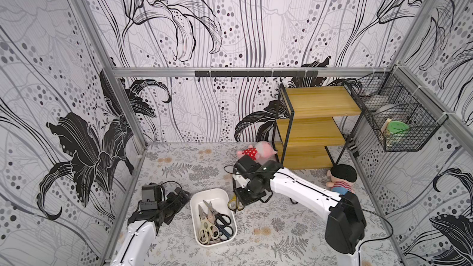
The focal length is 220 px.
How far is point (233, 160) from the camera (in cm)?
115.8
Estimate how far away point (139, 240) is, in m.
0.523
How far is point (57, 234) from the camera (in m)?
0.696
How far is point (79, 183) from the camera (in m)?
0.783
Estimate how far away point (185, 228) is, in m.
0.925
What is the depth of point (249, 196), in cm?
75.9
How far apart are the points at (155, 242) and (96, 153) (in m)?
0.425
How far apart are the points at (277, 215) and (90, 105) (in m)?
0.865
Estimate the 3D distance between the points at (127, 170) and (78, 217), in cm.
37.8
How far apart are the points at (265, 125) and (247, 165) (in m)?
0.555
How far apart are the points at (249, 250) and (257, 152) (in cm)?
47.1
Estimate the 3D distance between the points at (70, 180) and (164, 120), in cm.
53.5
